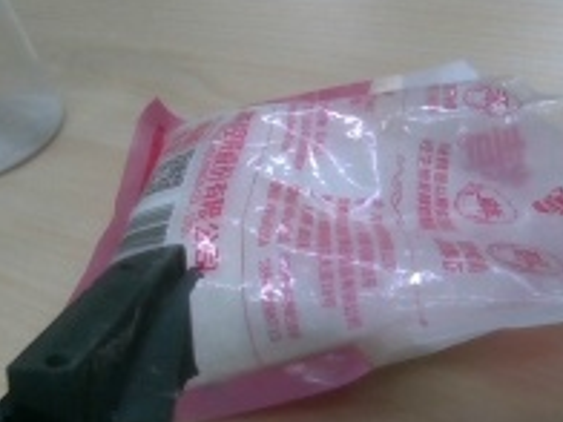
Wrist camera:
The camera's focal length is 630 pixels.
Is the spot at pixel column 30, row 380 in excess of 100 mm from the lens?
Nope.

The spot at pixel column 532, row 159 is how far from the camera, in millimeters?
199

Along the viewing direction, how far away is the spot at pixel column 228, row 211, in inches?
6.9

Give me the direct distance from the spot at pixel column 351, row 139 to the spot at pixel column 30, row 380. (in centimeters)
14.8

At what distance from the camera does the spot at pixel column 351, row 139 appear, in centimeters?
20.0

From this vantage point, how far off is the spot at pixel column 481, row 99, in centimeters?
20.4

